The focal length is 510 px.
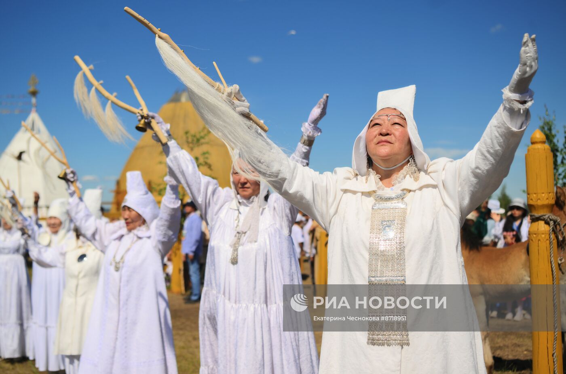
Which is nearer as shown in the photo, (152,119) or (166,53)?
(166,53)

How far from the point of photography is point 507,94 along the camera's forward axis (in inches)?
80.7

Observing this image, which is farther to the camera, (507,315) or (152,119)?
(507,315)

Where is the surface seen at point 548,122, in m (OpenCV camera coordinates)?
(4.14, -1.00, 7.95)

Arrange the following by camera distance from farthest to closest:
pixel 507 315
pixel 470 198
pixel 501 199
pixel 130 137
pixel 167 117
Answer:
1. pixel 501 199
2. pixel 167 117
3. pixel 507 315
4. pixel 130 137
5. pixel 470 198

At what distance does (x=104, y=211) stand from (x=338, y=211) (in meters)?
24.0

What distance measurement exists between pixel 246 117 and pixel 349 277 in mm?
984

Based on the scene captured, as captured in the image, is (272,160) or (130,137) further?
(130,137)

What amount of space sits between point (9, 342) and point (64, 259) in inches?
98.1

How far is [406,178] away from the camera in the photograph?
269 cm

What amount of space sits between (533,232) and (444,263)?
1253mm

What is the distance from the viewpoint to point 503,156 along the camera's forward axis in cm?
217

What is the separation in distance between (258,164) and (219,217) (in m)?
2.10

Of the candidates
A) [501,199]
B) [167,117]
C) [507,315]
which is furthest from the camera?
[501,199]

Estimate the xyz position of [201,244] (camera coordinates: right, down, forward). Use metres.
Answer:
(-1.93, 1.36, 12.12)

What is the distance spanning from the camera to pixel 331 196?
276cm

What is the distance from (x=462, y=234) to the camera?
5.82m

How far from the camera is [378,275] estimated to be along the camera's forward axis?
8.36 feet

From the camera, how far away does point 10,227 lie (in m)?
8.72

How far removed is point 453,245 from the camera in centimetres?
248

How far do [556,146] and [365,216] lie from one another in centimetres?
642

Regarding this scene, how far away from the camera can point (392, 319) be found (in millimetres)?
2500

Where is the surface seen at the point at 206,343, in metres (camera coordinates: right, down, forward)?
(-0.65, 1.33, 4.35)
